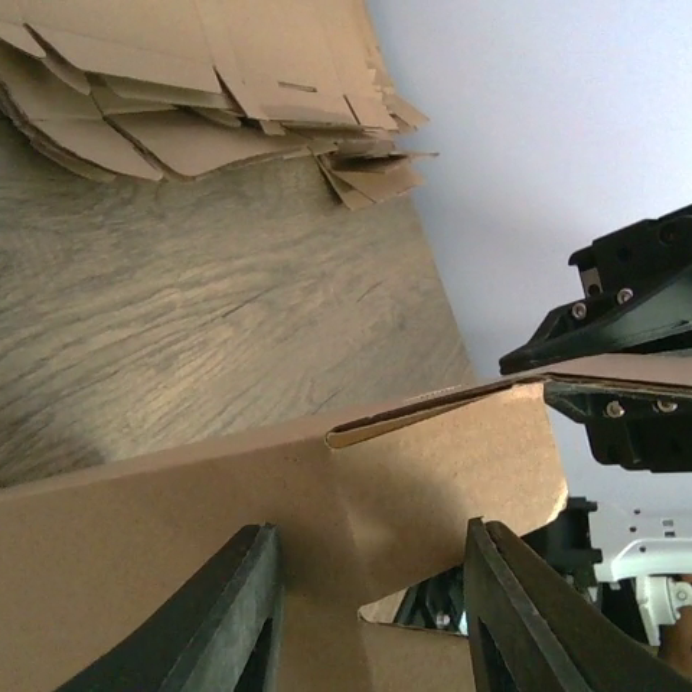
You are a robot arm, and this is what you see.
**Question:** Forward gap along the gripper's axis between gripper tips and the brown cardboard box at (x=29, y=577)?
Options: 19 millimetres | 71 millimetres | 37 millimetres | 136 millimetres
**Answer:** 37 millimetres

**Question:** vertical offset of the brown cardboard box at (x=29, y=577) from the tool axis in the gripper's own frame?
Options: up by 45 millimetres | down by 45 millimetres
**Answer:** down by 45 millimetres

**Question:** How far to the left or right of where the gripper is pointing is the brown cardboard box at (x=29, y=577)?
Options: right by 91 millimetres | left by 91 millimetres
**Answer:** left by 91 millimetres

